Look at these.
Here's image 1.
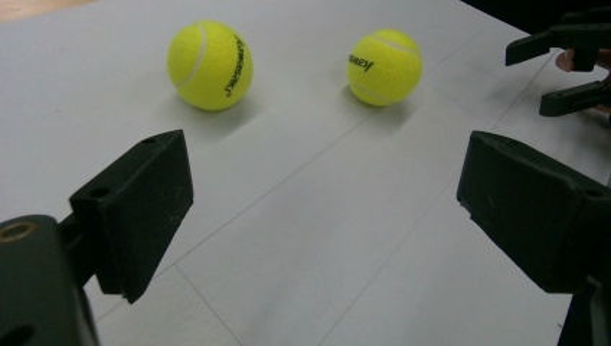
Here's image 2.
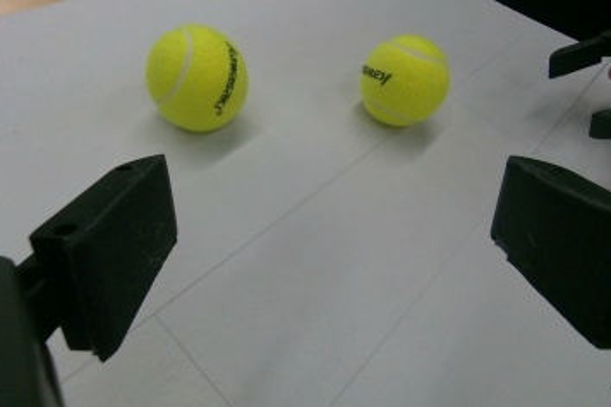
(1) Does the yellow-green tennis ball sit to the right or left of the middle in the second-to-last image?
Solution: Left.
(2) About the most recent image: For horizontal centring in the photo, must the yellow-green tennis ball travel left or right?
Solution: Right.
